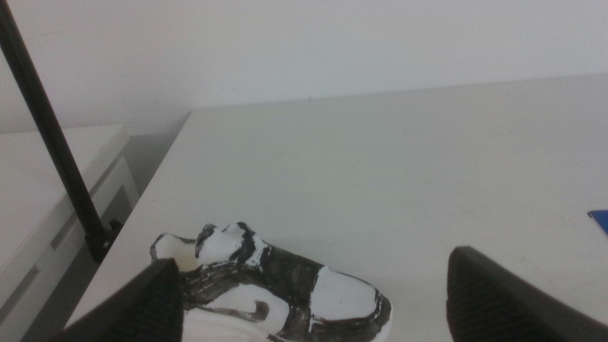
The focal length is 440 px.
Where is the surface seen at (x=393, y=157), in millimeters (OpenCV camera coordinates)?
(94, -14, 457)

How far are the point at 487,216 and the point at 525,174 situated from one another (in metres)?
0.078

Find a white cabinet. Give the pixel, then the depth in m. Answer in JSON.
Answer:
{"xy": [43, 192], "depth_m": 0.471}

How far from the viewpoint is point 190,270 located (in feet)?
0.900

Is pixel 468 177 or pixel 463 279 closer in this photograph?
pixel 463 279

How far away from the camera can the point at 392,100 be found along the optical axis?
0.582 m

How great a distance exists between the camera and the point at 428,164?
1.436 feet

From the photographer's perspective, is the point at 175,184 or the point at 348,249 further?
the point at 175,184

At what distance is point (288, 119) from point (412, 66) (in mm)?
182

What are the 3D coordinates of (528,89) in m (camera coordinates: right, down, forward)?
(0.289, -0.105, 0.563)

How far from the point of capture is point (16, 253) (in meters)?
0.386

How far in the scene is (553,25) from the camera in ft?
1.844

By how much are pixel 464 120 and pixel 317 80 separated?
20.5 centimetres

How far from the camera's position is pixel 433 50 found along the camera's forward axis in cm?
57.8

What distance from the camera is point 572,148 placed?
433 millimetres

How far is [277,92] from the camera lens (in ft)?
2.027

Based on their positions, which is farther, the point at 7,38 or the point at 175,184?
the point at 175,184

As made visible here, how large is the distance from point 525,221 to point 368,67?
0.317 m
